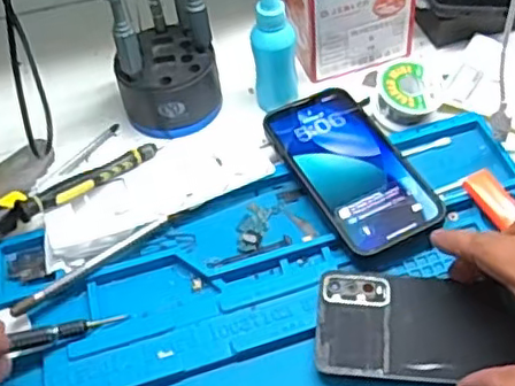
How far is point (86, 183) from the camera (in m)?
0.509
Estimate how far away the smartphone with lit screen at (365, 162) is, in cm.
51.3
